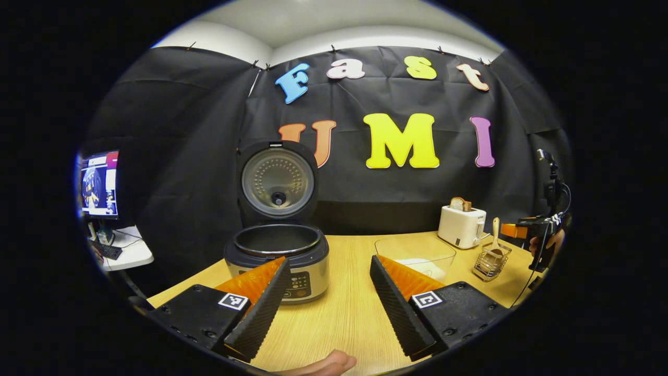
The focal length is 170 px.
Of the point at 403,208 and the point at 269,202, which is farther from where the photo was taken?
the point at 403,208

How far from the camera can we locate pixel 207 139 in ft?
2.179

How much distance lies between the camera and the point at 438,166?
59.8cm

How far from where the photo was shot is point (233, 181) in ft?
2.606

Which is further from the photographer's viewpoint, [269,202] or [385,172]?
[385,172]

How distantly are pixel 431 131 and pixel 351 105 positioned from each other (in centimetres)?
39.4

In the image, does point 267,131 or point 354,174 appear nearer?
point 354,174

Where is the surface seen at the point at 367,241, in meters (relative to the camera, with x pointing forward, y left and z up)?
(0.644, -0.143, -0.245)

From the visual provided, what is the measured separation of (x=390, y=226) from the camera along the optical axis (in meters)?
0.707

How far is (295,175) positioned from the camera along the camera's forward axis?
1.373 ft

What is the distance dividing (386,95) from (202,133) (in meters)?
0.969

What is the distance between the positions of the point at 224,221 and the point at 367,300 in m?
0.814

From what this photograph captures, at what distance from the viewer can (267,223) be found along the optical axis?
0.410m

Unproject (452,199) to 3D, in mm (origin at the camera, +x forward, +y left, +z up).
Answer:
(545, -482, -48)

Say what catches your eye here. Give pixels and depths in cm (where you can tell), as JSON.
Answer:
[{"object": "wooden table", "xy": [344, 318]}, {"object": "rice cooker", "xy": [317, 275], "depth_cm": 24.6}, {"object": "holder", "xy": [490, 261]}]

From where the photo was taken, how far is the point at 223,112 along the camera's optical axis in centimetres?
70.6

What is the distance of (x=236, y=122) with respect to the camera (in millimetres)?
785

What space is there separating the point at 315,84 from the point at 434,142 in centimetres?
71.0
